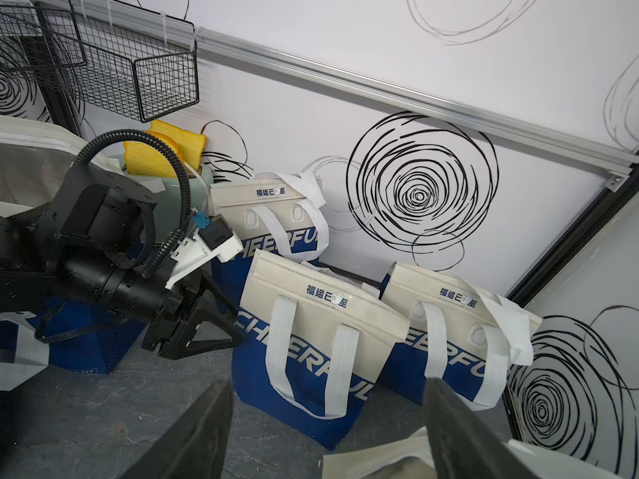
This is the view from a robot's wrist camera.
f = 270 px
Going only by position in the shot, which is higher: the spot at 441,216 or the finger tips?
The spot at 441,216
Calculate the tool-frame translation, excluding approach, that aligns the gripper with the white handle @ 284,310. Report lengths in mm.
Left: 51 millimeters, down: 112 millimeters
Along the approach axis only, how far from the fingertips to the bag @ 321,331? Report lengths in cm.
16.4 centimeters
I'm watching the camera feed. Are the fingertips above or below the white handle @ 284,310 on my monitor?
Below
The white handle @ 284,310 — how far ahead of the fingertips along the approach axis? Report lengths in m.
0.170 meters
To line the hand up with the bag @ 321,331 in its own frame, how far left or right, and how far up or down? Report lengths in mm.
Left: 10 millimeters, down: 135 millimeters
